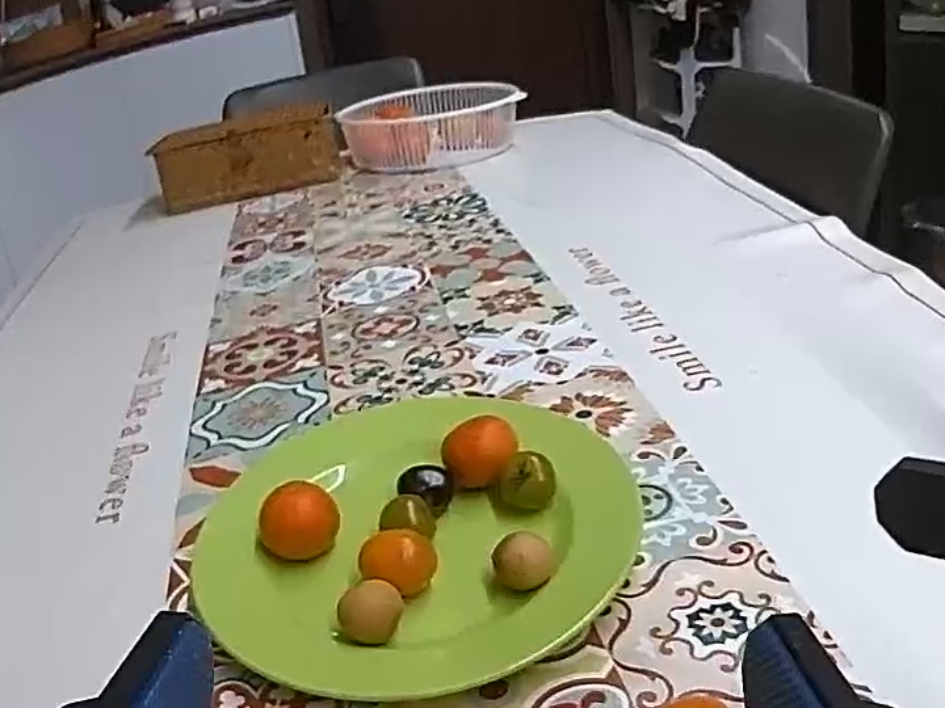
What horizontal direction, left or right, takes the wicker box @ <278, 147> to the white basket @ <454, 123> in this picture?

Right

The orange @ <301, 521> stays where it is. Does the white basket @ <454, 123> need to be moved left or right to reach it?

Left

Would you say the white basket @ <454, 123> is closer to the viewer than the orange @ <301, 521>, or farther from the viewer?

Farther

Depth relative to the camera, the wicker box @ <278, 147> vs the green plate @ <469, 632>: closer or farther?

Farther

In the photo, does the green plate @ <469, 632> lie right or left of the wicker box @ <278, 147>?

Right

